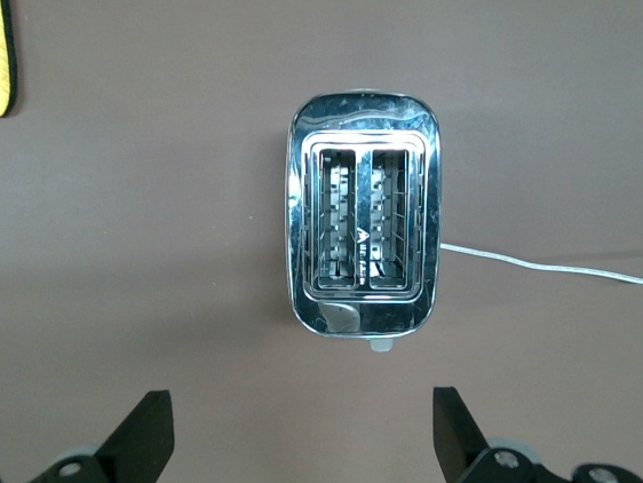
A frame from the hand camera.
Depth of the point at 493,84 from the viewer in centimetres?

58.4 centimetres.

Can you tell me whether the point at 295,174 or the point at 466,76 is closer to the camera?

The point at 295,174.

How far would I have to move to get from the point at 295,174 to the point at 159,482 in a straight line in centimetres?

54.7 centimetres.

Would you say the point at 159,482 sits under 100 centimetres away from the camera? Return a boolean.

True

